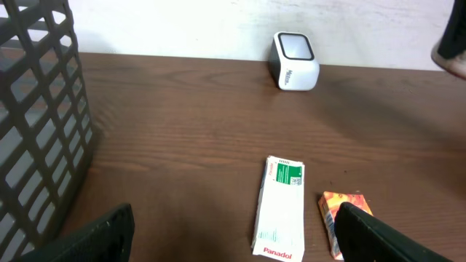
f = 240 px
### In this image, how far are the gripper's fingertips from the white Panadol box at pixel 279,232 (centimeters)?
18.3 cm

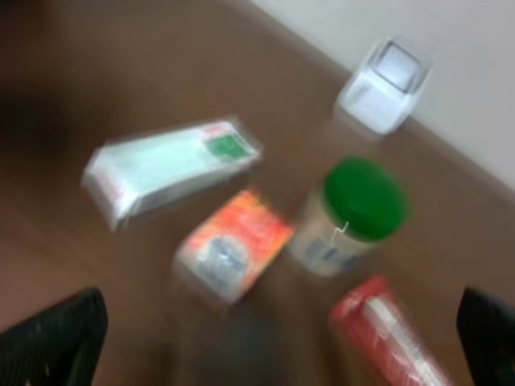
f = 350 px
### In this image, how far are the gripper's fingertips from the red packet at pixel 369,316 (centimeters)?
19.9 cm

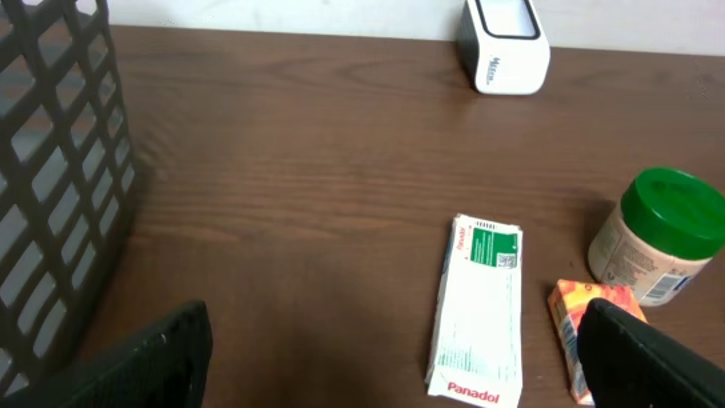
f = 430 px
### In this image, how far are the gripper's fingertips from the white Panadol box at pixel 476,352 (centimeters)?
18.4 cm

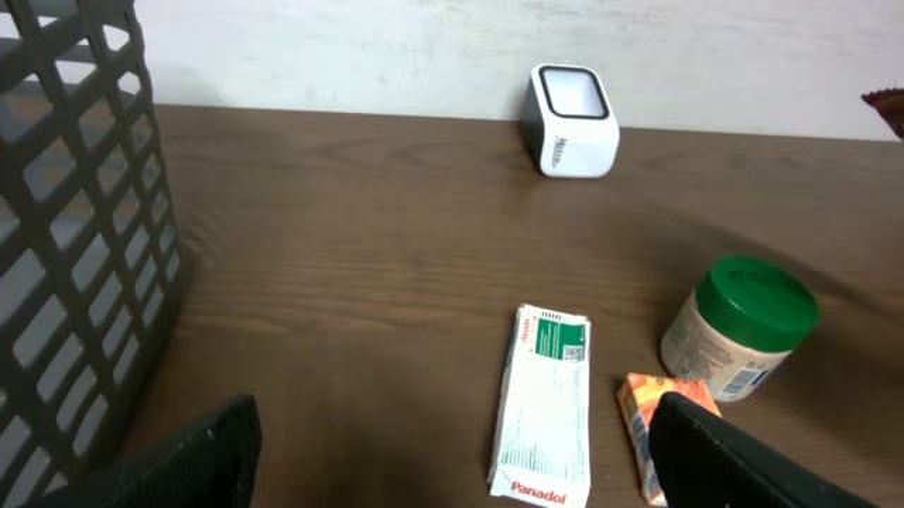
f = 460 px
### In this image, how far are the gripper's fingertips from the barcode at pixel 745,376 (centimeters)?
27.2 cm

